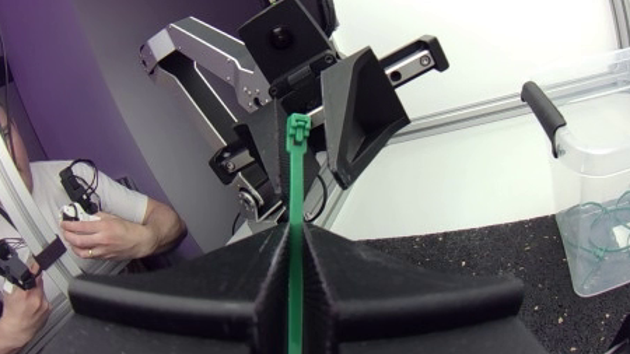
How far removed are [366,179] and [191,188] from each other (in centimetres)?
102.1

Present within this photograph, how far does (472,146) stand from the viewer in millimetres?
578

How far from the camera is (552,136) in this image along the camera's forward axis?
17.3 centimetres

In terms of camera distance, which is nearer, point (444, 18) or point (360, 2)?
point (444, 18)

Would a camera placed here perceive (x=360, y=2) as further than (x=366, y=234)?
Yes

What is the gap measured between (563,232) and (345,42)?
2.004ft

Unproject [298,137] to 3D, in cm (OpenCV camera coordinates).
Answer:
(-0.6, -1.4, 11.5)

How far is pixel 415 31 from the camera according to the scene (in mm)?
624

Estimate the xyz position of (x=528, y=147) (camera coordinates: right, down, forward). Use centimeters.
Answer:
(38.5, -4.3, 47.8)

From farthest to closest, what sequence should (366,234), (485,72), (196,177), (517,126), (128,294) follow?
(196,177), (485,72), (517,126), (366,234), (128,294)

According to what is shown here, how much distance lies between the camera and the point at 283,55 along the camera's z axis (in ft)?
0.767

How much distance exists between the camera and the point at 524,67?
0.560 m

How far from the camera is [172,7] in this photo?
4.106ft

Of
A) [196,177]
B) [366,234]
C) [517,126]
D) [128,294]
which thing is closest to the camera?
[128,294]

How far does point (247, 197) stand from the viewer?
0.435m

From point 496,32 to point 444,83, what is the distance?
172mm

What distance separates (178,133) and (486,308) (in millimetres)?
1482

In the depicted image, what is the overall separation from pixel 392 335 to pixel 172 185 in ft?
4.771

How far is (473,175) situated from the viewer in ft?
1.611

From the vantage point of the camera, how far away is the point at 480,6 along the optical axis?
0.532 metres

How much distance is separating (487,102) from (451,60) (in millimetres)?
126

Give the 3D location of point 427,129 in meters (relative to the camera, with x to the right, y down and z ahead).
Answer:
(0.265, -0.107, 0.709)

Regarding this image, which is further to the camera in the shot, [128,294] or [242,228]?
[242,228]
